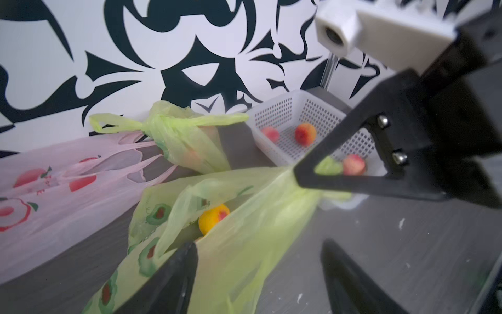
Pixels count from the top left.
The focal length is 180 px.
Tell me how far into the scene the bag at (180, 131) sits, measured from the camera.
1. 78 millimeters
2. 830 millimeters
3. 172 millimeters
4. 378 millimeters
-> 4
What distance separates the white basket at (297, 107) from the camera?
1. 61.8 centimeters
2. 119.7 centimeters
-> 1
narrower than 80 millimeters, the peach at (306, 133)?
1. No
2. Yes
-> 2
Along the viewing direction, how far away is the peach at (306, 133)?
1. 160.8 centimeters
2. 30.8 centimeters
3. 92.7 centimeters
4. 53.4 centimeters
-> 4
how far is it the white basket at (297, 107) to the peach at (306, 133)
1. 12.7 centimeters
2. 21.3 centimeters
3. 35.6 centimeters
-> 1
